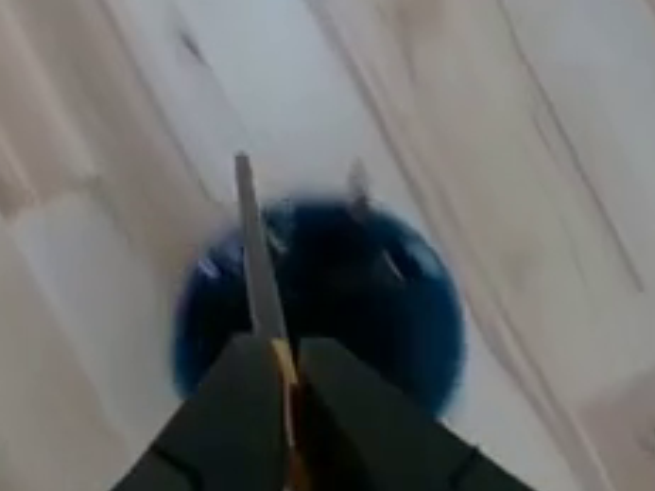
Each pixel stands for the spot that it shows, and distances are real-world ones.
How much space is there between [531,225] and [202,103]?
15.1cm

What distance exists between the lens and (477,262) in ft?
1.336

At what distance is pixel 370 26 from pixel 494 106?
6.4 centimetres

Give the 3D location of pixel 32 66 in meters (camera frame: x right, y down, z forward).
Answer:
(-0.123, -0.074, 0.367)

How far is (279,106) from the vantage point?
1.276ft

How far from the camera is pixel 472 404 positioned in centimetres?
40.8

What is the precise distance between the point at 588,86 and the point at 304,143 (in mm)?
128

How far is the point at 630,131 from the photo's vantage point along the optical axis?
1.382 feet

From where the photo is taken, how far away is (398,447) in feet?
0.255

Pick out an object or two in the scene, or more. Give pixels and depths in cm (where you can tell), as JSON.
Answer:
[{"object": "blue-grey cup", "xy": [318, 313]}, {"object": "shaft", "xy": [282, 370], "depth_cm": 9.5}, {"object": "thin paintbrush", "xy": [250, 256]}]

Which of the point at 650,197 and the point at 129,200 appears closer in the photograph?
the point at 129,200

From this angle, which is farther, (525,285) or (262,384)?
(525,285)

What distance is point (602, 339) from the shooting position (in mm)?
419

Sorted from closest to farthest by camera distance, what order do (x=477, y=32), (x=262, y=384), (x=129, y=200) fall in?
(x=262, y=384), (x=129, y=200), (x=477, y=32)

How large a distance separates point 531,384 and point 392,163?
112mm

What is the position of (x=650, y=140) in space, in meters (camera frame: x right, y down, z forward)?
(0.139, -0.046, 0.423)

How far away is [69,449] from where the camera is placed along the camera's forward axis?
37.2 cm

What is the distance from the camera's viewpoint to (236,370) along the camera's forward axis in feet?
0.307
